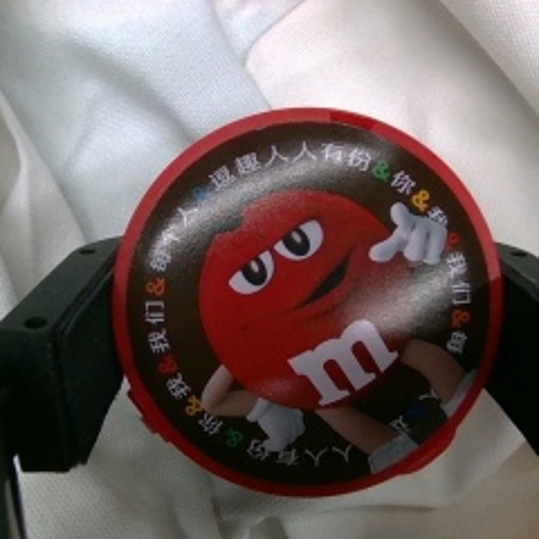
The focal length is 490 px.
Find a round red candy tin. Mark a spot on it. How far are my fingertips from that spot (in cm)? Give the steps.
Where the fingertips would meet: at (308, 278), depth ≈ 11.2 cm
Round red candy tin: at (308, 290), depth ≈ 7.7 cm
Ahead = object depth - fingertip depth = 7.7 - 11.2 = -3.5 cm
Right of the fingertips ≈ -0.3 cm
Down from the fingertips ≈ 0.1 cm
Straight-line distance = sqrt(ahead^2 + right^2 + down^2) = sqrt((-3.5)^2 + (-0.3)^2 + 0.1^2) = 3.5 cm
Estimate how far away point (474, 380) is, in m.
0.079
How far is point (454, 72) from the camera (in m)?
0.149
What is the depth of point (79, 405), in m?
0.075
